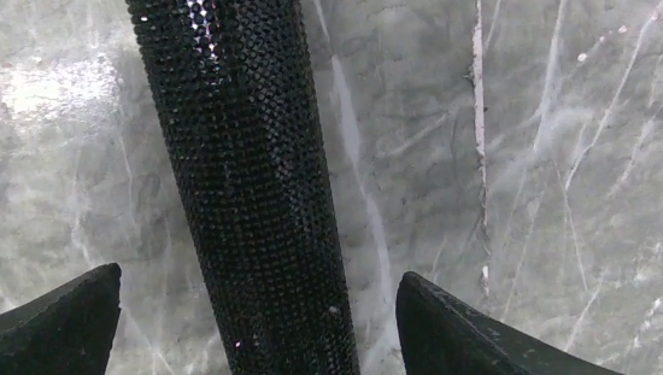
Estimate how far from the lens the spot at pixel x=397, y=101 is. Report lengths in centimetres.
15.7 centimetres
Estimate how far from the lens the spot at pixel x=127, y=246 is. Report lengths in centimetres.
16.0 centimetres
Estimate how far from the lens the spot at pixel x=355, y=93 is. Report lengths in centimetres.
15.5 centimetres
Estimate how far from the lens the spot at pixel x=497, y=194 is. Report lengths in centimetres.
17.2 centimetres
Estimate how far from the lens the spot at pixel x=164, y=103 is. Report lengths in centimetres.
11.8 centimetres
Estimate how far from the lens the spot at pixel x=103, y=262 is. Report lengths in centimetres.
16.0 centimetres
